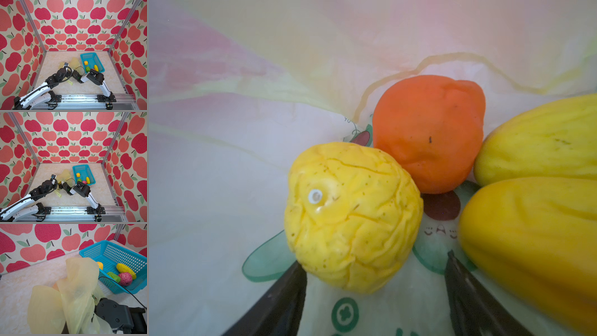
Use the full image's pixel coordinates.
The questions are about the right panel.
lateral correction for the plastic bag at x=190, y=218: Left
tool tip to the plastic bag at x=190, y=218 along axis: 8.1 cm
